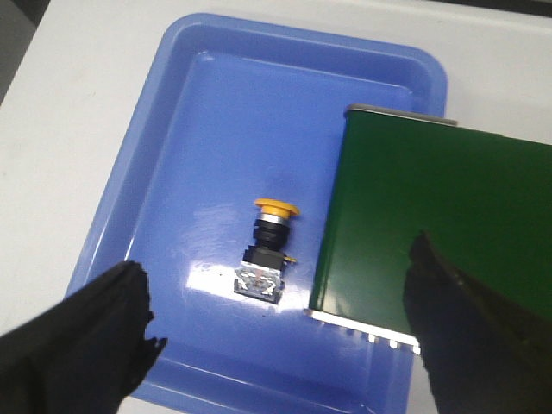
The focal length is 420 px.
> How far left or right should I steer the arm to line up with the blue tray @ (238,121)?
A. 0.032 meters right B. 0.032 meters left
B. 0.032 meters left
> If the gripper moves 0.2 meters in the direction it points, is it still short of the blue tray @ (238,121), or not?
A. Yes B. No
A. Yes
